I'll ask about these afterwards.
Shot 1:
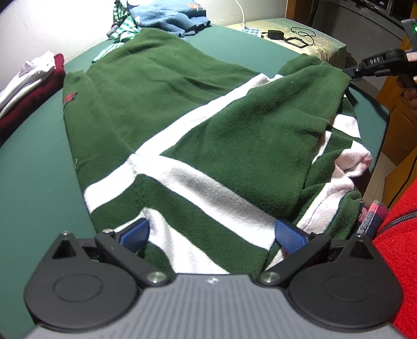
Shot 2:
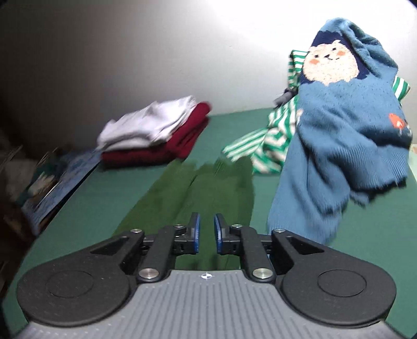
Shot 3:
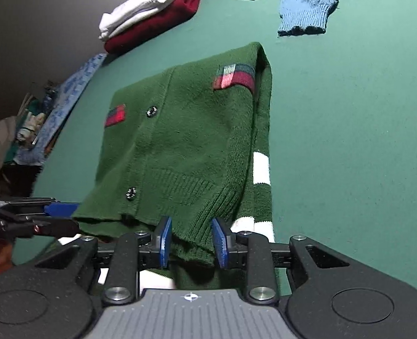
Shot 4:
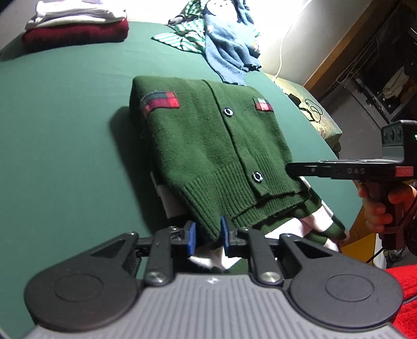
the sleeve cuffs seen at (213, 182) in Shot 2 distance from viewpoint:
29.1 cm
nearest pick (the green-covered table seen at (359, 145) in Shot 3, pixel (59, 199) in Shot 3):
The green-covered table seen at (359, 145) in Shot 3
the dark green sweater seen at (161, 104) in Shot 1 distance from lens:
24.0 cm
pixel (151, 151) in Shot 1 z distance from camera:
19.9 cm
